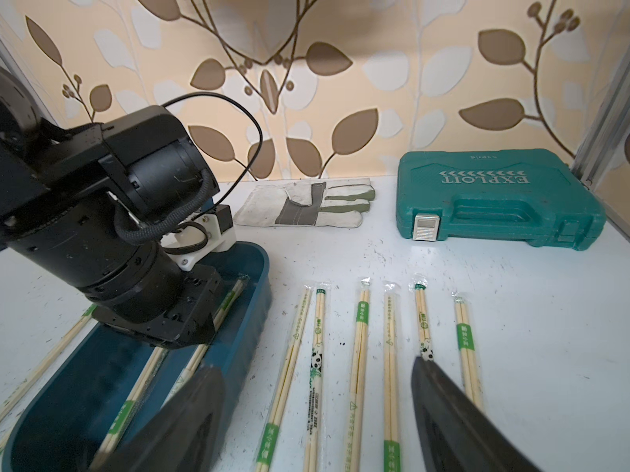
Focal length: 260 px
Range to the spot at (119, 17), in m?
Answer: 0.486
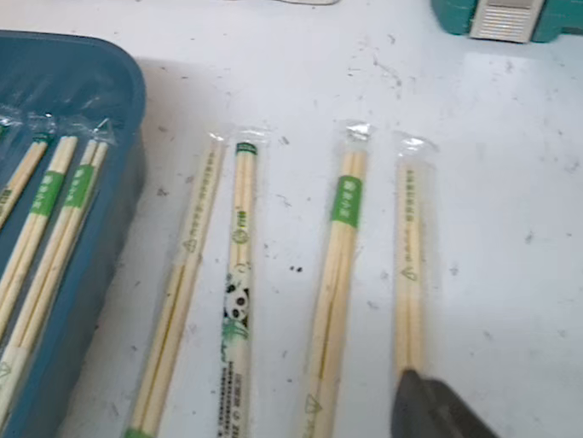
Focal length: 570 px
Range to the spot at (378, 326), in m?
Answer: 0.283
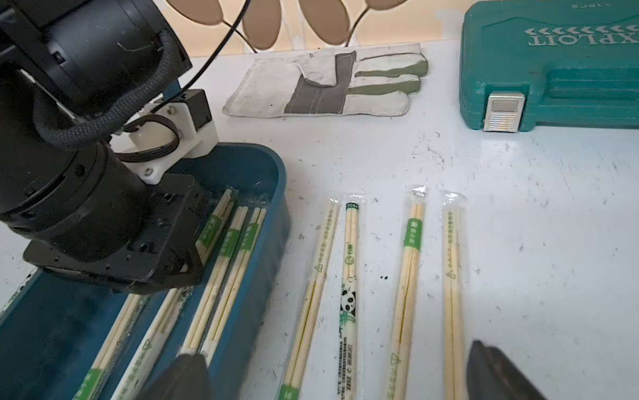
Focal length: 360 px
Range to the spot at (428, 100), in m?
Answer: 0.419
